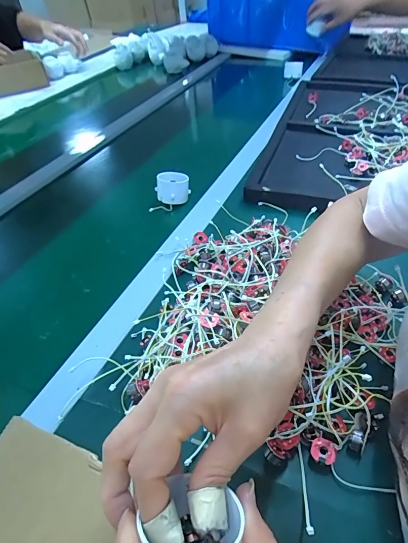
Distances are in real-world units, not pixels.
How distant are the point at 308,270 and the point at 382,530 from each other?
0.647 ft

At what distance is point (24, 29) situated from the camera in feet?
5.009

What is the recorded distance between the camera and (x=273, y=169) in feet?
1.985

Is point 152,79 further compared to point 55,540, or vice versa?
point 152,79

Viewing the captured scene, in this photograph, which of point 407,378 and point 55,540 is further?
point 407,378

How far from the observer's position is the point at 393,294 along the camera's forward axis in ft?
1.237

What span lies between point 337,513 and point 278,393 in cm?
14.8

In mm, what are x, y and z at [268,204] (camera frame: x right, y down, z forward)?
(103, -103, 544)

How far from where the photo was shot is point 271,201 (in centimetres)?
54.0

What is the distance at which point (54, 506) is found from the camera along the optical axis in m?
0.201

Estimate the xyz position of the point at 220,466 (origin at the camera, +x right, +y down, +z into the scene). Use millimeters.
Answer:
(8, 96, 155)

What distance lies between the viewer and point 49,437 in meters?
0.220

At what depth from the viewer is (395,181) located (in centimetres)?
26.4

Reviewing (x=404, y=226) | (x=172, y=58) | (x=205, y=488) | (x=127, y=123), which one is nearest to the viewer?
(x=205, y=488)

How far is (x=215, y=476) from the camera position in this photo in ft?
0.504

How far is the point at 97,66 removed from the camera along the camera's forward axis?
51.84 inches

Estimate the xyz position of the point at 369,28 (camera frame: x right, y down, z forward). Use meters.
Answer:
(0.589, -0.849, 1.272)

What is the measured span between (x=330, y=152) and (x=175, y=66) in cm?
80.8

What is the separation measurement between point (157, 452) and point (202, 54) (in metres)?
1.434

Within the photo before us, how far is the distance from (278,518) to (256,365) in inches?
6.02

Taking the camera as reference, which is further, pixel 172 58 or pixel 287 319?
pixel 172 58

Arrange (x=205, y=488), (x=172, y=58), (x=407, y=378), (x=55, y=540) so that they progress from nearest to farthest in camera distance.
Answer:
(x=205, y=488) < (x=55, y=540) < (x=407, y=378) < (x=172, y=58)

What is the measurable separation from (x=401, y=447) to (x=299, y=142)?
1.932ft
